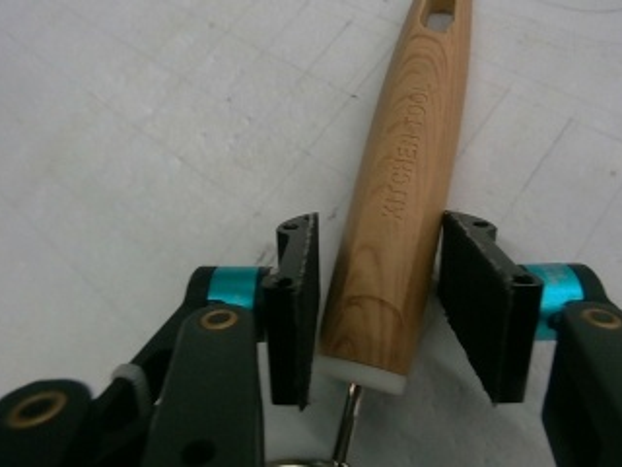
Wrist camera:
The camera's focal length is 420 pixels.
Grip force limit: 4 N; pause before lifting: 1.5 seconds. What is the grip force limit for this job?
The grip force limit is 4 N.

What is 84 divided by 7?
84 divided by 7 is 12.

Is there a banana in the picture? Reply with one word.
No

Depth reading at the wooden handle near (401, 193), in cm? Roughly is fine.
10

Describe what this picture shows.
The two black jaws of a gripper are on either side of a brown wood-grain handle on a pale, scuffed surface.

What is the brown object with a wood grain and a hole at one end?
It is the handle of a kitchen tool.

